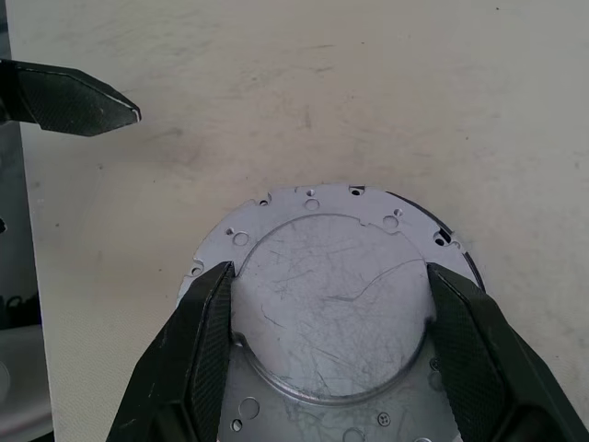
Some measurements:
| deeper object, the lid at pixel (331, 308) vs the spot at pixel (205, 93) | The spot at pixel (205, 93) |
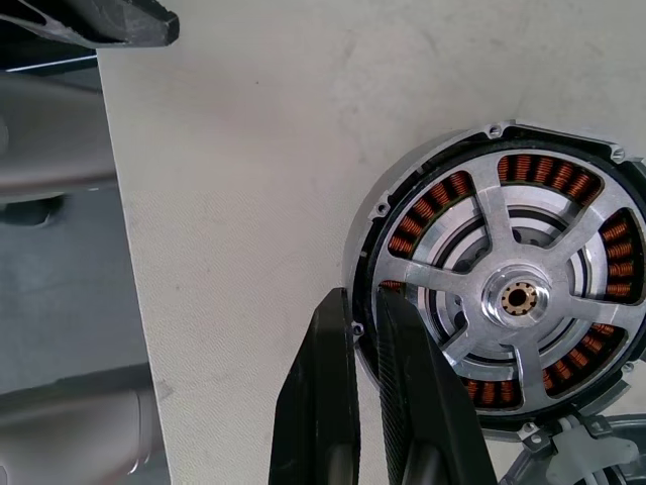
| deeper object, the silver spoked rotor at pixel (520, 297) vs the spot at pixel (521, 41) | The spot at pixel (521, 41) |
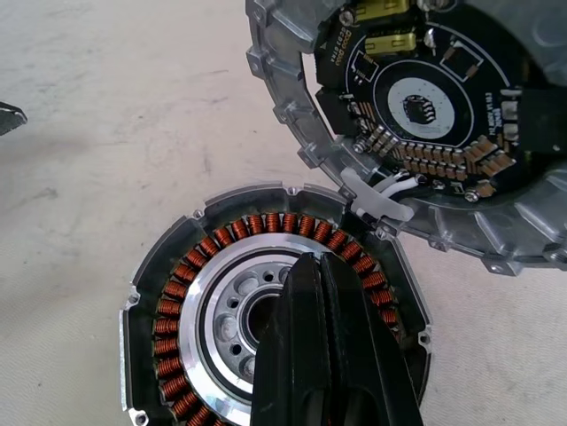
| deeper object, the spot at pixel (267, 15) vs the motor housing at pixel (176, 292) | The motor housing at pixel (176, 292) |
